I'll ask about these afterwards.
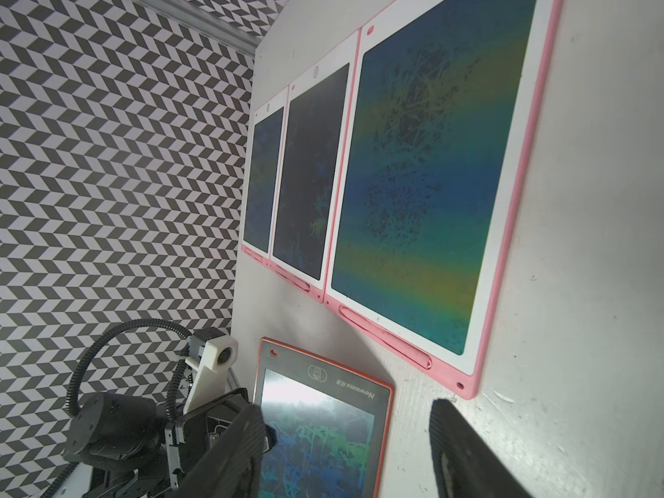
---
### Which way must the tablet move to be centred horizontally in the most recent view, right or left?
left

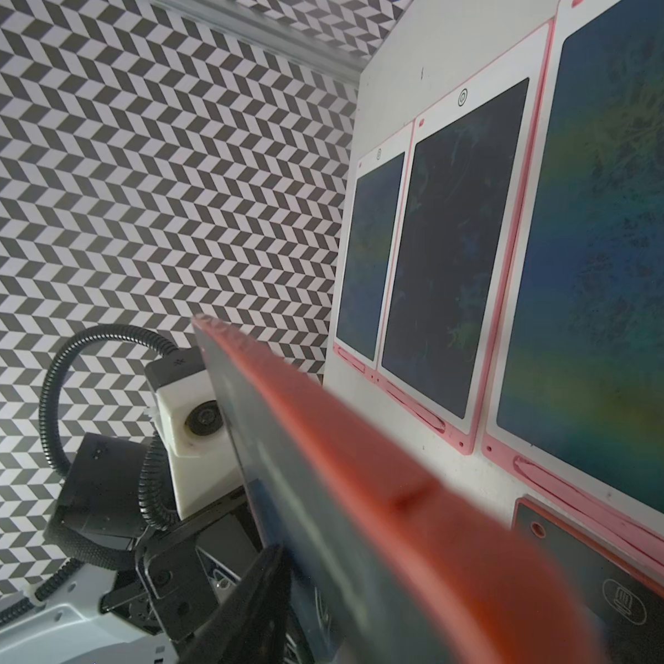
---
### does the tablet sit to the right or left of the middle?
right

